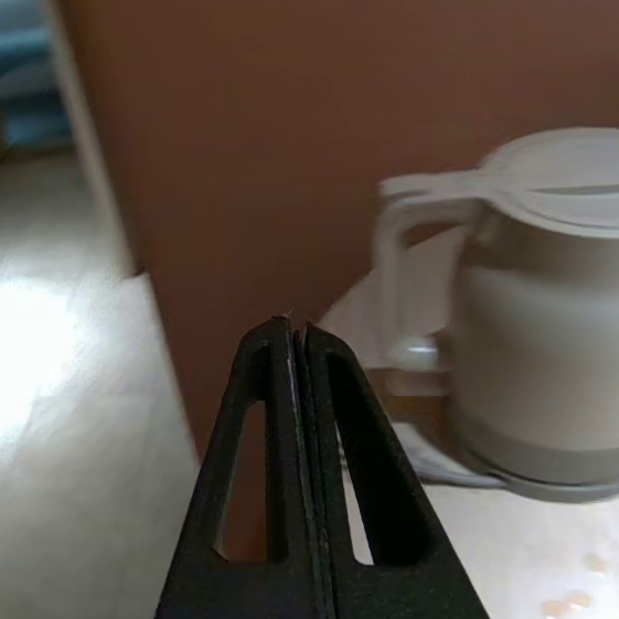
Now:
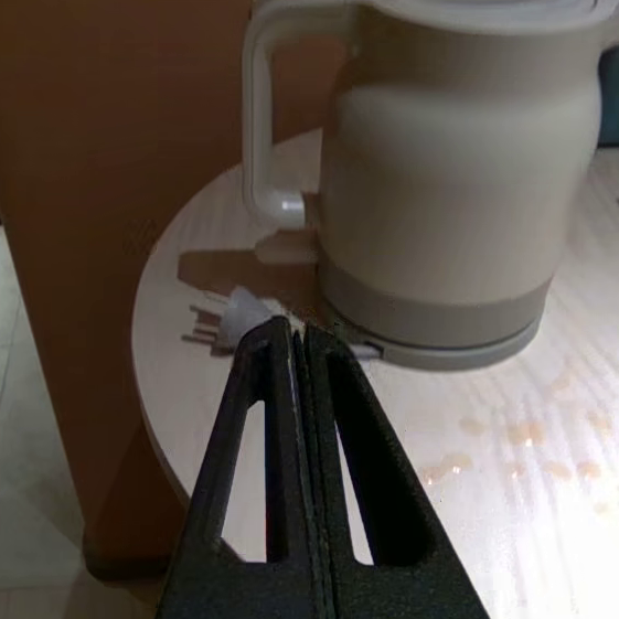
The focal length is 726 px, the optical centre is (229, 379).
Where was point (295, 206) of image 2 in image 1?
[424, 350]
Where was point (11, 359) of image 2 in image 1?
[155, 405]
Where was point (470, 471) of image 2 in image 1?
[591, 609]
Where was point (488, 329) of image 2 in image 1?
[607, 470]
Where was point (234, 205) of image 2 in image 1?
[367, 322]
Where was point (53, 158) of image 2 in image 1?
[201, 262]
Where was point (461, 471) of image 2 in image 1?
[582, 609]
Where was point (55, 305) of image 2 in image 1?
[202, 384]
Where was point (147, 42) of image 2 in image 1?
[285, 162]
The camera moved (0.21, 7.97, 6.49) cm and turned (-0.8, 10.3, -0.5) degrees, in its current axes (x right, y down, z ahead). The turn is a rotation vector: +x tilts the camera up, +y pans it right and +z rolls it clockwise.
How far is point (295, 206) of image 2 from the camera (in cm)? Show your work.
In image 1: (424, 350)
Lens distortion: small
With the camera's turn undone = (424, 350) rotated by (0.8, -10.3, 0.5) degrees = (289, 342)
Disparity in y = 342 − 206 = 136 px
Pixels from centre = 342 − 379 = -37 px
Depth = (focal length × move down − pixels from centre × move ahead) / disparity = (726 × 7.97 − (-37) × 6.49) / 136 = (5786.22 − (-240.13)) / 136 = 6026.35 / 136 = 44.3 cm
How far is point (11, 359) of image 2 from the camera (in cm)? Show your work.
In image 1: (155, 405)
Lens distortion: small
With the camera's turn undone = (155, 405) rotated by (0.8, -10.3, 0.5) degrees = (19, 394)
Disparity in y = 394 − 359 = 35 px
Pixels from centre = 394 − 379 = 15 px
Depth = (focal length × move down − pixels from centre × move ahead) / disparity = (726 × 7.97 − 15 × 6.49) / 35 = (5786.22 − 97.35) / 35 = 5688.87 / 35 = 162.5 cm
